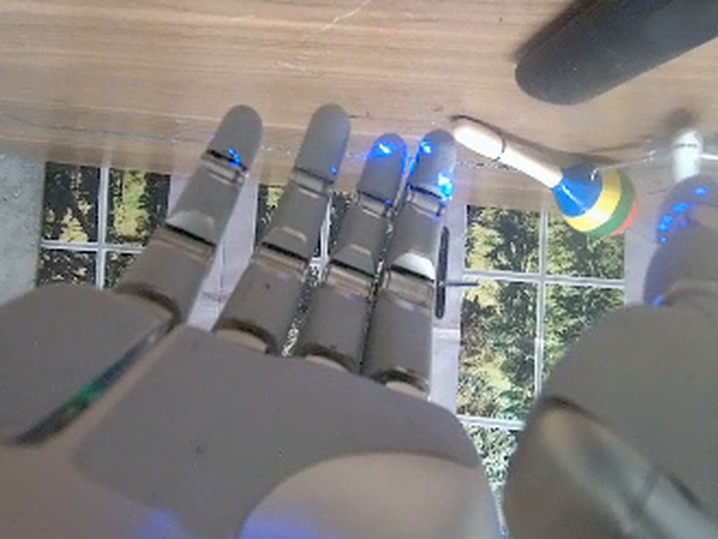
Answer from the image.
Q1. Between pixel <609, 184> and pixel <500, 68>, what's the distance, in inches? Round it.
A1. Around 7 in.

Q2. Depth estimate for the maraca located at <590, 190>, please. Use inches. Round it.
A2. Around 14 in.

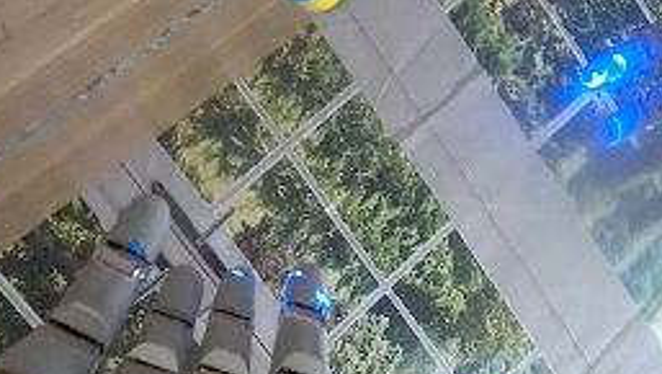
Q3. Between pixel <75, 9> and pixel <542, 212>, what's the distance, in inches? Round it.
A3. Around 25 in.

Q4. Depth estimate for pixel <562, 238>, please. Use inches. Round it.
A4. Around 30 in.

